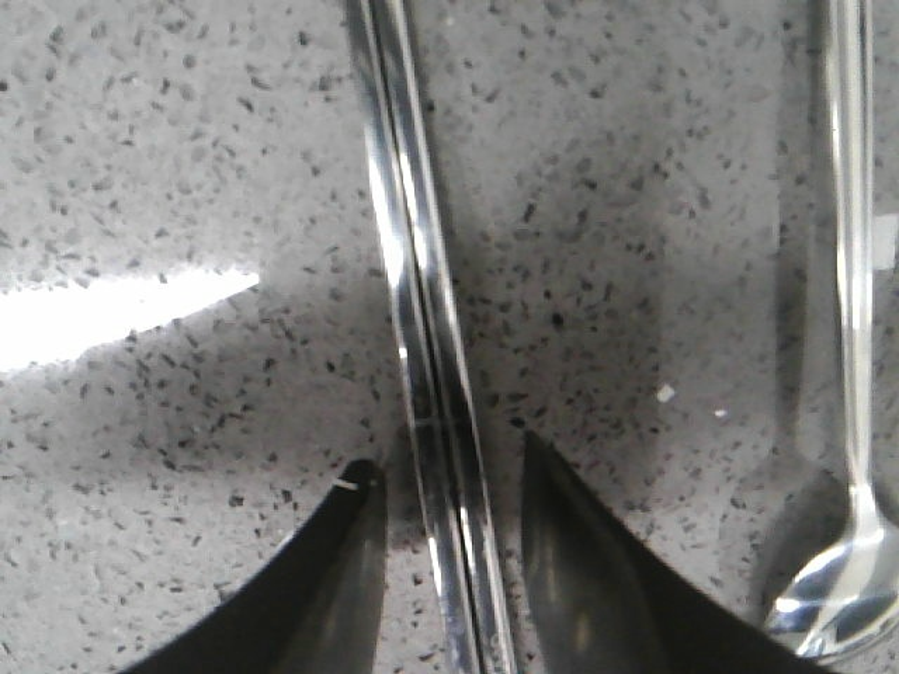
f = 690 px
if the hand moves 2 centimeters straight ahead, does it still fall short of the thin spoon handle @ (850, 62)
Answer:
Yes.
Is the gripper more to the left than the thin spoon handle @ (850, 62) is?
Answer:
Yes.
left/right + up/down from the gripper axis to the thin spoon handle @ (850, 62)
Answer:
Right: 6.7 centimeters, up: 7.0 centimeters.
